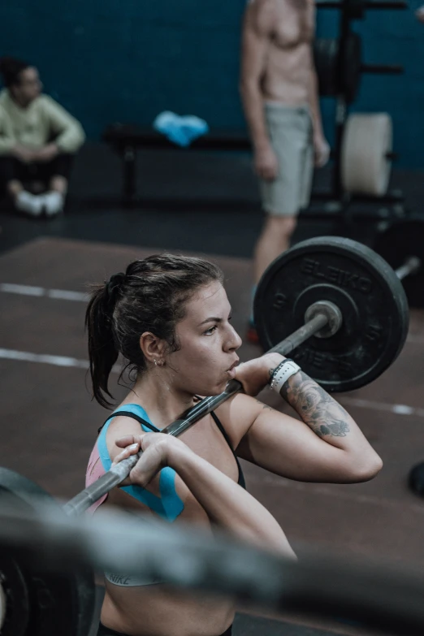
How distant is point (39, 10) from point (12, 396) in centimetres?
592

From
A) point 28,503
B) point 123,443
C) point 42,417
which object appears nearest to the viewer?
point 28,503

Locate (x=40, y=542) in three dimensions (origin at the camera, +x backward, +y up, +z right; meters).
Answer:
(-0.47, -0.12, -0.10)

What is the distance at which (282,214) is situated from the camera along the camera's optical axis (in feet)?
12.8

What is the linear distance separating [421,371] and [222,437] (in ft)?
7.80

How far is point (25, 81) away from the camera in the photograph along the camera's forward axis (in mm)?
6016

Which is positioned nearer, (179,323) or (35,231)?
(179,323)

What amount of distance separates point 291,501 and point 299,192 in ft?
5.60

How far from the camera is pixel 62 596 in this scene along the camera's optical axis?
1.05 meters

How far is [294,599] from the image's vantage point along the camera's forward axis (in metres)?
0.44

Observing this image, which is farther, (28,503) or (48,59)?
(48,59)

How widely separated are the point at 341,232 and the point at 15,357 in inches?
107

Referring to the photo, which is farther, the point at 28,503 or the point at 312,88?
the point at 312,88

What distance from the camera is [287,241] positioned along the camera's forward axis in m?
3.96

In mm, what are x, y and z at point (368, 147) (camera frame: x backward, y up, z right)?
(-5426, 1104, 1012)

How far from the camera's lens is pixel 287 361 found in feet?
5.28

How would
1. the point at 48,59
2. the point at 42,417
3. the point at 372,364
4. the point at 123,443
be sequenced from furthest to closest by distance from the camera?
1. the point at 48,59
2. the point at 42,417
3. the point at 372,364
4. the point at 123,443

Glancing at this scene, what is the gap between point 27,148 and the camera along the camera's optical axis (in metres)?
6.16

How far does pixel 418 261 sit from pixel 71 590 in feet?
7.94

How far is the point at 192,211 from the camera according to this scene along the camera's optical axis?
6.29 meters

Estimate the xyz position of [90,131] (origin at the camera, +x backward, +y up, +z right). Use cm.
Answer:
(-841, 187, -122)

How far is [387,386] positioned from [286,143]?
47.1 inches

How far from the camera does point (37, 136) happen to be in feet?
20.5
